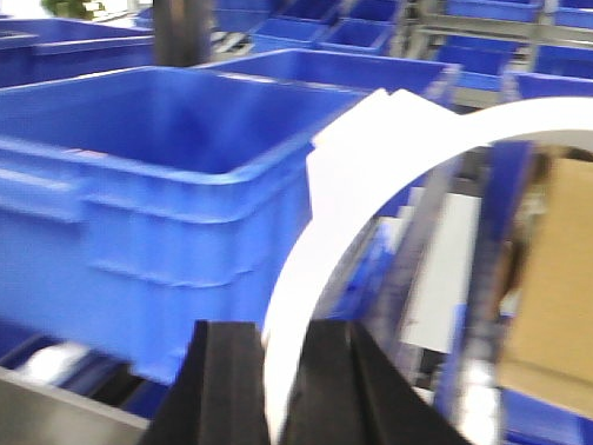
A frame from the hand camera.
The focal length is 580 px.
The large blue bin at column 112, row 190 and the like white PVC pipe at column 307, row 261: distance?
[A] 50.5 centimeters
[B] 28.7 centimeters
[B] 28.7 centimeters

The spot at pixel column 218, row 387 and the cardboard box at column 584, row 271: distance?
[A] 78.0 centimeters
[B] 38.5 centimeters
[B] 38.5 centimeters

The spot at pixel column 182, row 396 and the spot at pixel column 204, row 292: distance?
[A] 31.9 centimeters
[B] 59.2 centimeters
[A] 31.9 centimeters

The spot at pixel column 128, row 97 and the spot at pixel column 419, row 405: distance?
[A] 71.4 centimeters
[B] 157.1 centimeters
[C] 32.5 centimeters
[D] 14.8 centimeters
[A] 71.4 centimeters

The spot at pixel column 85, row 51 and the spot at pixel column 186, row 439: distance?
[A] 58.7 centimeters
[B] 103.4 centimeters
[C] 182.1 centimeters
[B] 103.4 centimeters

